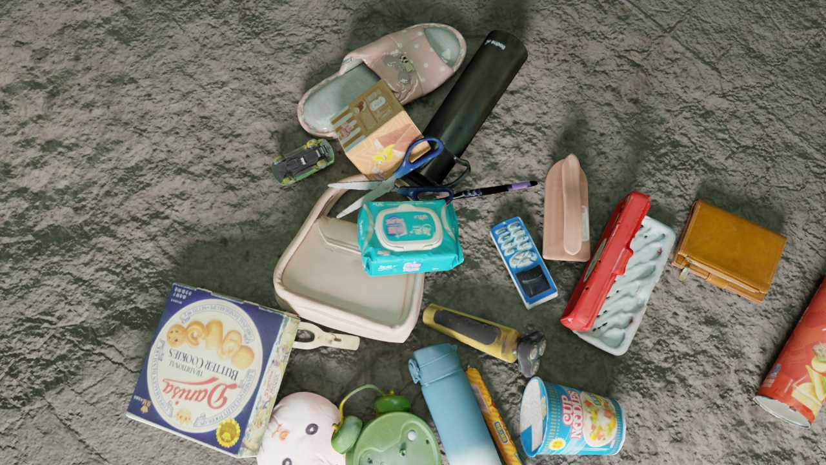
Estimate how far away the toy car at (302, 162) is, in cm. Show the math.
Opposite edges: (274, 176), (331, 146)
Real size parallel to the image plane: about 9.3 cm
Size in pixels = sqrt((331 - 274)^2 + (176 - 146)^2) = 64 px
Focal length: about 590 px
Depth = focal length * real size / size in pixels = 590 * 9.3 / 64 = 85.7 cm
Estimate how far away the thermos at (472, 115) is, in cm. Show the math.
Opposite edges: (513, 35), (416, 182)
Real size parallel to the image plane: about 25.1 cm
Size in pixels = sqrt((513 - 416)^2 + (182 - 35)^2) = 176 px
Depth = focal length * real size / size in pixels = 590 * 25.1 / 176 = 84.1 cm
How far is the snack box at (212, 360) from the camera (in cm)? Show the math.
Opposite edges: (238, 299), (188, 440)
Real size parallel to the image plane: about 19.1 cm
Size in pixels = sqrt((238 - 188)^2 + (440 - 299)^2) = 150 px
Depth = focal length * real size / size in pixels = 590 * 19.1 / 150 = 75.1 cm
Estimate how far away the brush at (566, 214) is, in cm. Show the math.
Opposite edges: (570, 153), (566, 261)
Real size parallel to the image plane: about 14.8 cm
Size in pixels = sqrt((570 - 566)^2 + (261 - 153)^2) = 108 px
Depth = focal length * real size / size in pixels = 590 * 14.8 / 108 = 80.9 cm
